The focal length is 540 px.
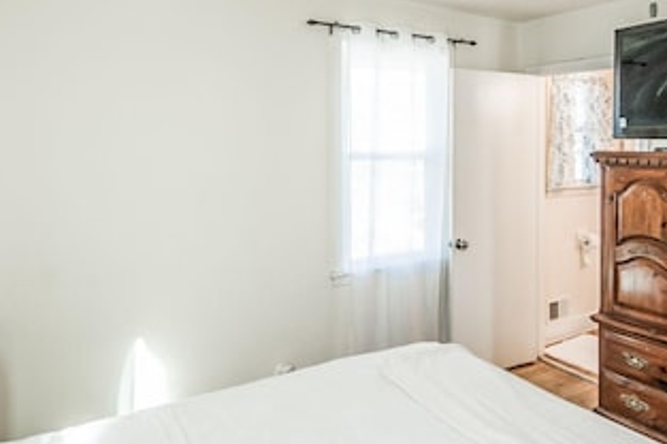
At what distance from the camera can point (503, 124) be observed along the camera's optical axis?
140 inches

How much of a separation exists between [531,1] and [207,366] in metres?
2.82

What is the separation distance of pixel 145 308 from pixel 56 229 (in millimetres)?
554

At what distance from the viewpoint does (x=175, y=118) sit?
270cm

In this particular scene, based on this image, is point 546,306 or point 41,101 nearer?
point 41,101

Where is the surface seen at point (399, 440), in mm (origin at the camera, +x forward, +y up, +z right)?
(1705, -628, 201)

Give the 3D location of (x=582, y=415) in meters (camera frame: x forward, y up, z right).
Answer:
(1.80, -0.60, 0.80)

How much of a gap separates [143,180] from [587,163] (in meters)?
3.44

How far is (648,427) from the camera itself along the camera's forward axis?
2750 mm

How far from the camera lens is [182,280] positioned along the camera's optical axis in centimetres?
282

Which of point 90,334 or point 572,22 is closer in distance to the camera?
point 90,334

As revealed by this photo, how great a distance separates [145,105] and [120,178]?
1.20 ft

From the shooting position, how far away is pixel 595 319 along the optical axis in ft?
9.69

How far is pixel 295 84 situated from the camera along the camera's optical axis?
2986 millimetres

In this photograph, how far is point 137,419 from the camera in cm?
185

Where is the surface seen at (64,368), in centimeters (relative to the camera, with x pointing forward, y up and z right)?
(260, -62, -119)

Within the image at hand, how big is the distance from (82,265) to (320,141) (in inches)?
53.4

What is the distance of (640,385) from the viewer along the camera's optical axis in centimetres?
278

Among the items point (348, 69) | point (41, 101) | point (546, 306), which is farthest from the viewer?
point (546, 306)

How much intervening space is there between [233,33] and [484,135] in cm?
174

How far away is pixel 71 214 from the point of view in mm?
2535

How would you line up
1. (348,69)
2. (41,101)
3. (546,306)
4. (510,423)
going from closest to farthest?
1. (510,423)
2. (41,101)
3. (348,69)
4. (546,306)

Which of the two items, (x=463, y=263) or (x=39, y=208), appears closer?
(x=39, y=208)
